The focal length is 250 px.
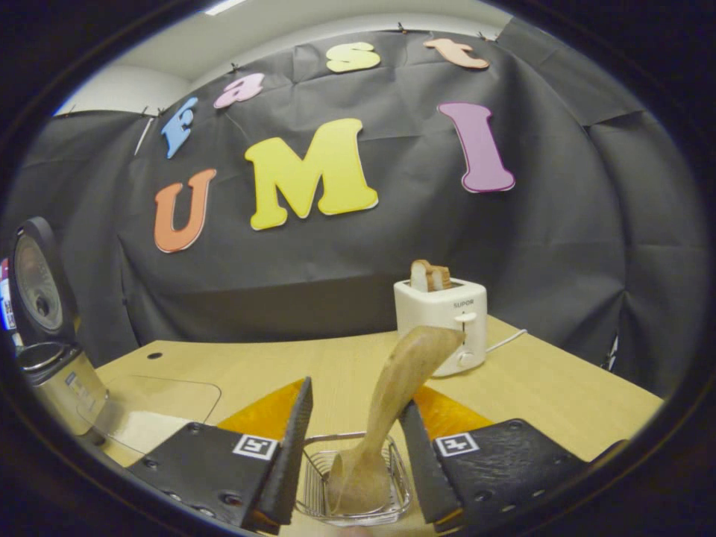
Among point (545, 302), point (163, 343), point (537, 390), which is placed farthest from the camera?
point (163, 343)

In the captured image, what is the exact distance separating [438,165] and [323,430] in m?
0.624

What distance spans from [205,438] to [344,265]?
539mm

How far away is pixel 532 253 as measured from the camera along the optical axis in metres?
0.522

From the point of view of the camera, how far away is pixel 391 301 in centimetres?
59.4

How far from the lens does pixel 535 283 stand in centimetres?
52.8

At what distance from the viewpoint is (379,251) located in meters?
0.570

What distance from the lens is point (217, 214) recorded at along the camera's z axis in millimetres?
651

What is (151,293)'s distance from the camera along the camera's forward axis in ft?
2.284

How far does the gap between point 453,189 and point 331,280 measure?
38.1 cm

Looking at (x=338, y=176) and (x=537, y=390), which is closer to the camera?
(x=537, y=390)

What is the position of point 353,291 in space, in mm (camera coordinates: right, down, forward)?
(-11, 63, 596)

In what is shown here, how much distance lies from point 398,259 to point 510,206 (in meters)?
0.328

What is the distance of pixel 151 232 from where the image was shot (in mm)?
692

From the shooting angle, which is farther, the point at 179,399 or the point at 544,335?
the point at 544,335

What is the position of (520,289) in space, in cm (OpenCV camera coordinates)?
(42.5, 4.9, 54.1)

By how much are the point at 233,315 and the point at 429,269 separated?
0.560 m

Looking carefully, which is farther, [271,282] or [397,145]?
[271,282]

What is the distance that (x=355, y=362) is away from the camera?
0.460 metres

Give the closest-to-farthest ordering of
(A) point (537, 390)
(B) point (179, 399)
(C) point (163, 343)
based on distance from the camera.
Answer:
(A) point (537, 390) → (B) point (179, 399) → (C) point (163, 343)

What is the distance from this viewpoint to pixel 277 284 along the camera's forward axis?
61.3 cm

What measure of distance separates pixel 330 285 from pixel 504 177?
1.764 feet

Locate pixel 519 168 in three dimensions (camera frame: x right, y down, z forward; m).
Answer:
(0.419, -0.303, 0.489)
